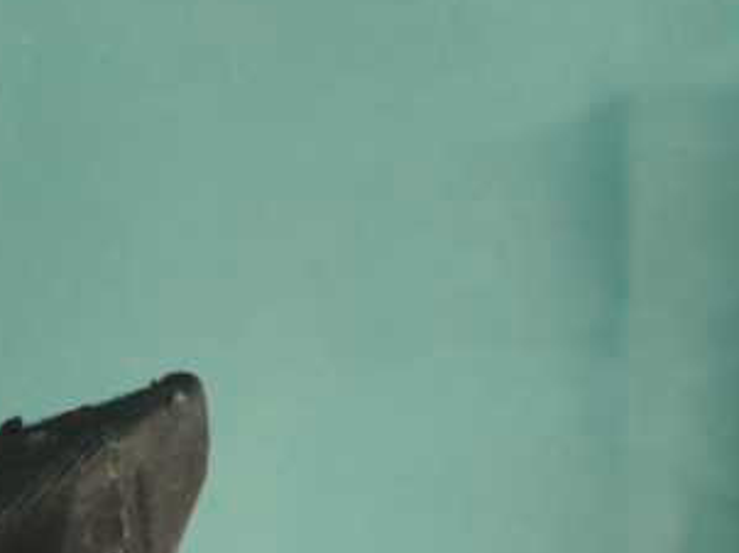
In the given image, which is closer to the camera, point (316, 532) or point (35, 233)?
point (35, 233)

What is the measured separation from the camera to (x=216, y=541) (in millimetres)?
431

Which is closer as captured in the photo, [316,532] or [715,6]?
[715,6]

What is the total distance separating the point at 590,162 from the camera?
390 mm

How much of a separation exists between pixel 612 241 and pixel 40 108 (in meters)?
0.146

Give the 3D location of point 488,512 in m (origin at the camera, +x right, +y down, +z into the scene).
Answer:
(0.033, 0.066, 0.431)

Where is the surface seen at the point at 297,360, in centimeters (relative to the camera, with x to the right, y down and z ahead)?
(-1.9, 2.2, 41.0)

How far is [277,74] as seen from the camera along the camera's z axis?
37.8 centimetres

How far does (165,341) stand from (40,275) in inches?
1.40

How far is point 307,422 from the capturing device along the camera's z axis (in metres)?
0.417

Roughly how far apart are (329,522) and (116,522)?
0.964 ft

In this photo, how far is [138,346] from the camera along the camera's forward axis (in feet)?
1.332

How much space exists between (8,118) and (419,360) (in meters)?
0.120

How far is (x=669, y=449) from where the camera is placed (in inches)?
16.73

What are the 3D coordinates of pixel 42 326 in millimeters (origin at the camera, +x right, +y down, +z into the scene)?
(-83, 13, 403)

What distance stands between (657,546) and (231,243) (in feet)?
0.494

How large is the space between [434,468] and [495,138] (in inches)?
3.77

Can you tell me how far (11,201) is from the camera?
0.389 meters

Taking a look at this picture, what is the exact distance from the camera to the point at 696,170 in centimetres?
39.2

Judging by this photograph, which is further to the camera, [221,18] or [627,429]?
[627,429]

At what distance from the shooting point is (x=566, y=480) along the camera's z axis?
0.428 m
